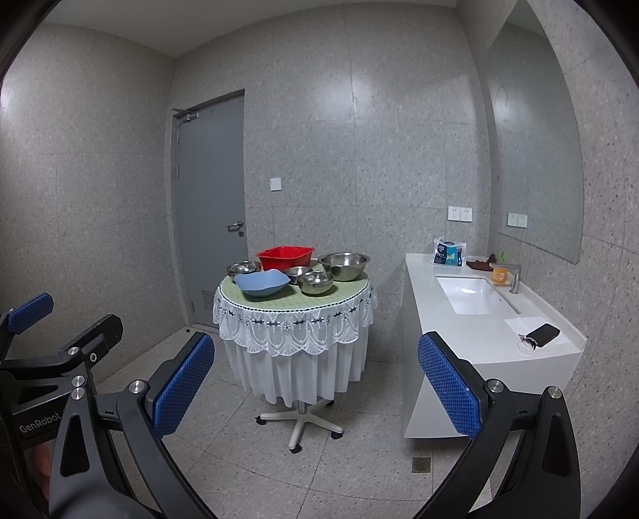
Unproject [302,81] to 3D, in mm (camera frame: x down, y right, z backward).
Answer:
(-1339, -95, -1387)

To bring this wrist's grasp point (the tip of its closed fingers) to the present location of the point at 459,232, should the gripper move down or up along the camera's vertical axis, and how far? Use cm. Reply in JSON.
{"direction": "up", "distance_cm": 25.7}

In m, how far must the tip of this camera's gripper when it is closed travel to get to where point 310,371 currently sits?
0.622

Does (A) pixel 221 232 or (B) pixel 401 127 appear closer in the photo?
(B) pixel 401 127

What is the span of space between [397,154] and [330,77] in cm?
74.1

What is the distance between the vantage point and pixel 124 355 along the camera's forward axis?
159.1cm

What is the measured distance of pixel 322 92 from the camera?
54.17 inches

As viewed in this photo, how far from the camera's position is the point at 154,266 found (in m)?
1.997

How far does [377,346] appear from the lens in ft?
5.588

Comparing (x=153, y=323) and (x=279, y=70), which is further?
(x=153, y=323)

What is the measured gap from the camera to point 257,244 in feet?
6.054

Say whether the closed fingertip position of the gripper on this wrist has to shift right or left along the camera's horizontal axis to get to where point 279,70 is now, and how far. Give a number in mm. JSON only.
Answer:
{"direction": "left", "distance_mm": 281}

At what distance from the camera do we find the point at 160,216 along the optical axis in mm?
2021

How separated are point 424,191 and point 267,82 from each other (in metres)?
1.421

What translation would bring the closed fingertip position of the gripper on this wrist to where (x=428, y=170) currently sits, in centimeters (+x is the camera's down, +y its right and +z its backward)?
(-64.5, 70.7, -120.2)

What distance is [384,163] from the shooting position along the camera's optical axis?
4.614 feet

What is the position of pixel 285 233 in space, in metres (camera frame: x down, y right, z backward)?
(-0.241, -0.219, -1.745)

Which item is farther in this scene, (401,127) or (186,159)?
(186,159)

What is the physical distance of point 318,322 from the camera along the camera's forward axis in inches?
25.75

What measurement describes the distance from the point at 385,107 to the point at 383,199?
631 mm

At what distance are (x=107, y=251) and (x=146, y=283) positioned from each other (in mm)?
537

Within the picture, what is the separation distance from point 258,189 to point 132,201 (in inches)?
47.45

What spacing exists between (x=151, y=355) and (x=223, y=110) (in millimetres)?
2290

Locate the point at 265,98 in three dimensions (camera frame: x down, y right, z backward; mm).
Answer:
(-1281, -384, -1497)

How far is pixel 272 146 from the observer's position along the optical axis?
1.594m
